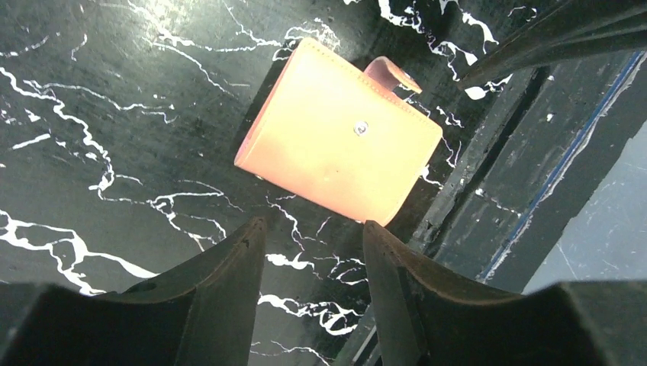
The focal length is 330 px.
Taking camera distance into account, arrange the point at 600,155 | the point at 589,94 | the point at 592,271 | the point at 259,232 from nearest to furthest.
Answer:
the point at 259,232
the point at 589,94
the point at 600,155
the point at 592,271

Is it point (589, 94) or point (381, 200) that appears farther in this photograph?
point (589, 94)

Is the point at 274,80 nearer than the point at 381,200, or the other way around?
the point at 274,80

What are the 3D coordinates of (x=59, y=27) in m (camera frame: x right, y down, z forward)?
(-0.117, -0.072, 0.148)

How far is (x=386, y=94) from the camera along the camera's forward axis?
0.19 metres

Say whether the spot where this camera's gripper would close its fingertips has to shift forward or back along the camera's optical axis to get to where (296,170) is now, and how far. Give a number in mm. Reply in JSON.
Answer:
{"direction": "forward", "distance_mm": 37}

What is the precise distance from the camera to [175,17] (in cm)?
15.9

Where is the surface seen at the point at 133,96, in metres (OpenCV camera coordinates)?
(-0.094, -0.045, 0.166)

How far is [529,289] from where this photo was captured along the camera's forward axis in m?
0.32

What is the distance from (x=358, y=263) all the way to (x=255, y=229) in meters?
0.14

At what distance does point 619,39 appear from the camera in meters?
0.13

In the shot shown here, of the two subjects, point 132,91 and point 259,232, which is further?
point 132,91

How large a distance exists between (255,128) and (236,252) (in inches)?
3.62

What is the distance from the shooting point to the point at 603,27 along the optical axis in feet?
0.38

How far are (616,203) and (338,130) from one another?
30.6 centimetres

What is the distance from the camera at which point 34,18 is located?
0.474ft

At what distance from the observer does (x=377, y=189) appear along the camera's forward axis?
0.672 ft

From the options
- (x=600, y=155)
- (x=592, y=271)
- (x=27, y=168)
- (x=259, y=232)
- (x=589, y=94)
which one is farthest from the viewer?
(x=592, y=271)

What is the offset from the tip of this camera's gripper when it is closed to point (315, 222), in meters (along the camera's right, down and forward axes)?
(0.001, 0.007, 0.074)

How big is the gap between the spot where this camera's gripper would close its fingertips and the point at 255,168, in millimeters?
53

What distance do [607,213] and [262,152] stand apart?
0.34 metres

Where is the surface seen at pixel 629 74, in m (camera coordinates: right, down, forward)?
(0.246, -0.088, 0.258)

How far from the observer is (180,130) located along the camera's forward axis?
0.584 ft

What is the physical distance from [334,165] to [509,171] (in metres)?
0.16

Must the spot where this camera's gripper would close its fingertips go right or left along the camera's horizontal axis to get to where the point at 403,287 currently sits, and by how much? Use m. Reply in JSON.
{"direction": "right", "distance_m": 0.023}

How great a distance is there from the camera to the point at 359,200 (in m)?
0.20

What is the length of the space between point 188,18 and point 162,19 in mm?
12
